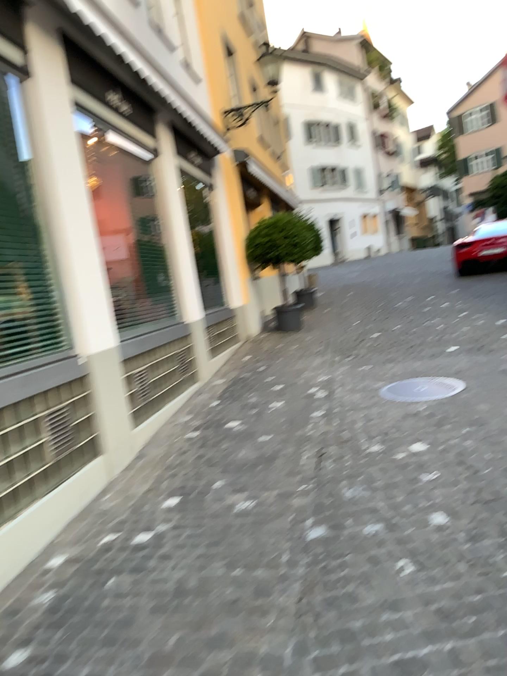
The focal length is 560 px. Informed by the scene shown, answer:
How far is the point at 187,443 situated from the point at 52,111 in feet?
8.93

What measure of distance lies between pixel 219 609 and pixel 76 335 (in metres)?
2.29

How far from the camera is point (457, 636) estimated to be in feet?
6.58

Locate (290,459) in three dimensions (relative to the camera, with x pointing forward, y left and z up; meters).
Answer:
(3.95, -0.27, -0.91)

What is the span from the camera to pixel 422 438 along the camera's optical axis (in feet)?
13.0

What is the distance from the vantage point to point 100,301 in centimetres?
422

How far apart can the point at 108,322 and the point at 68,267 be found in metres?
0.56

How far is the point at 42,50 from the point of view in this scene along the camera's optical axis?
3.99m

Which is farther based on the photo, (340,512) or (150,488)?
(150,488)

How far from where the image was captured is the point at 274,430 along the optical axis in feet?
15.1

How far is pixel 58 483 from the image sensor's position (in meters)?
3.48

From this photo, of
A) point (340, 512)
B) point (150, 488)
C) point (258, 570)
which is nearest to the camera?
point (258, 570)

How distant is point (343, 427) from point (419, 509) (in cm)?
150

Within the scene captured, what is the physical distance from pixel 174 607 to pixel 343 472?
4.98ft

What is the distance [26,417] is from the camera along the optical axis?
3.24 metres

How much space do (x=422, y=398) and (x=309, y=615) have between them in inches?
115

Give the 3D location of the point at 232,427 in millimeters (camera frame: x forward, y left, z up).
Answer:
(4820, 172, -841)

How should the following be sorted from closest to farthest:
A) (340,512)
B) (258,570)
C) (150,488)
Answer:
1. (258,570)
2. (340,512)
3. (150,488)

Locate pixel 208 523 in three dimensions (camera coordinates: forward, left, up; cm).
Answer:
(316, 25, -109)

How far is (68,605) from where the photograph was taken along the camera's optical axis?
2.54 metres

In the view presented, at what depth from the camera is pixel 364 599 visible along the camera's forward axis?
7.52ft
